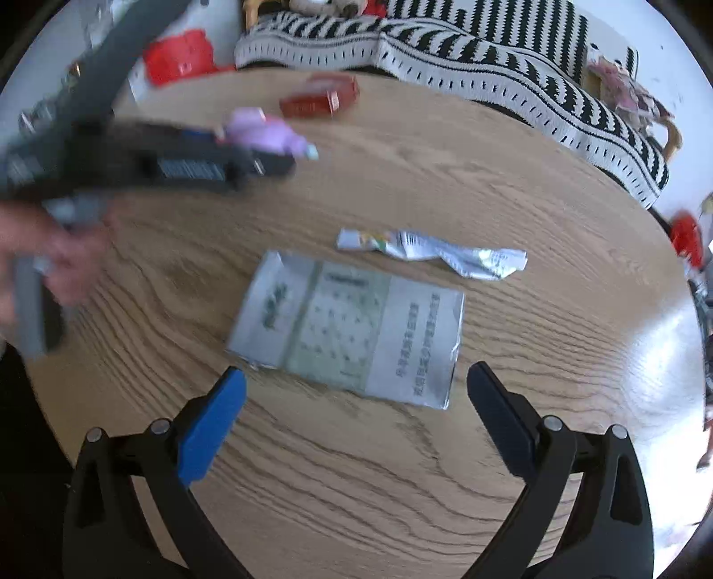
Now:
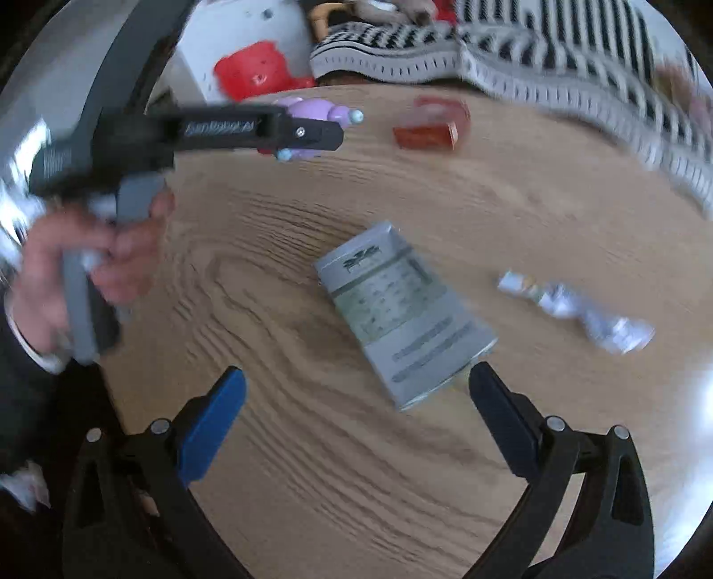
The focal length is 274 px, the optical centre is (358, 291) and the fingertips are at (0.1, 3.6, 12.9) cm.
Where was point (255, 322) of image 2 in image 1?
[137, 271]
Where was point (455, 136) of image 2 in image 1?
[336, 104]
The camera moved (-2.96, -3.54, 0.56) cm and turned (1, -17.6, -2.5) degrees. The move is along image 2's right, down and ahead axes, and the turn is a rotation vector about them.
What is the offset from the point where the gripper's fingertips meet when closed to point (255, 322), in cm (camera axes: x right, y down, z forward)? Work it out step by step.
Same point in image 1: (137, 271)
Lens distortion: too large to triangulate
Depth ≈ 16.7 cm
Right of the camera ≈ -6.6 cm
Down from the camera ≈ 2.0 cm
From the fingertips = (right, down, depth) − fingertips = (-6.6, 2.0, 16.7) − (0.1, 3.6, 12.9) = (-6.7, -1.6, 3.8) cm
Between the fingers? no
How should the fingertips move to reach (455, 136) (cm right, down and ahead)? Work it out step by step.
Same point in image 1: (336, 104)
Lens distortion: too large to triangulate
Depth ≈ 20.7 cm
Right of the camera ≈ 8.8 cm
Down from the camera ≈ -14.1 cm
From the fingertips = (right, down, depth) − fingertips = (8.8, -14.1, 20.7) − (0.1, 3.6, 12.9) = (8.7, -17.7, 7.8) cm
Between the fingers? no
